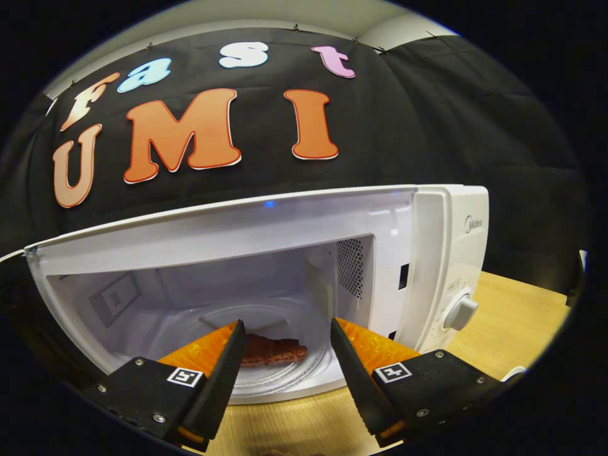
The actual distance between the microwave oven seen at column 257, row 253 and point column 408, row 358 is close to 11 centimetres.
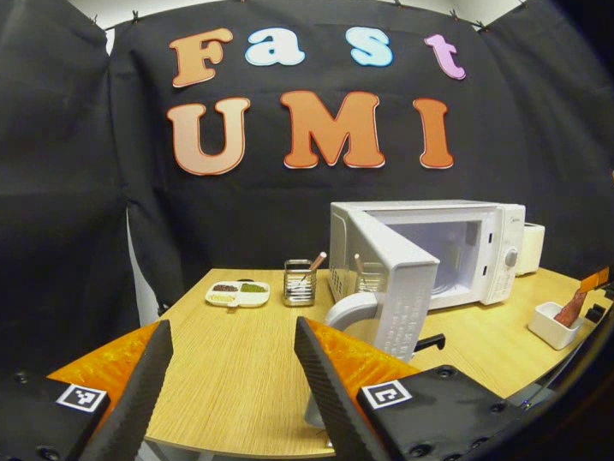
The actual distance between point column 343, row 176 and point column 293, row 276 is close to 46 centimetres.
